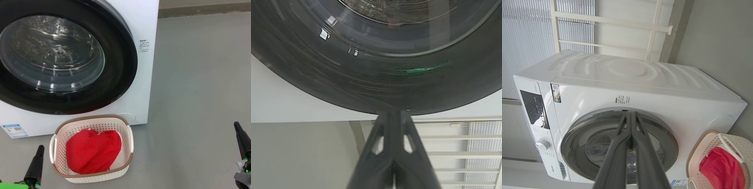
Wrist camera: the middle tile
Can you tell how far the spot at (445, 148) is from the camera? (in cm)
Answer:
181.2
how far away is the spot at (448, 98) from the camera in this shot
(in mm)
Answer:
403
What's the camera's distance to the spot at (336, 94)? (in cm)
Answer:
42.2
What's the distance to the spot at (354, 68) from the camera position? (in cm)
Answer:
43.0
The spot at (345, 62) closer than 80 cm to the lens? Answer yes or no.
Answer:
Yes.
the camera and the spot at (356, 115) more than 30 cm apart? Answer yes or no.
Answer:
Yes.
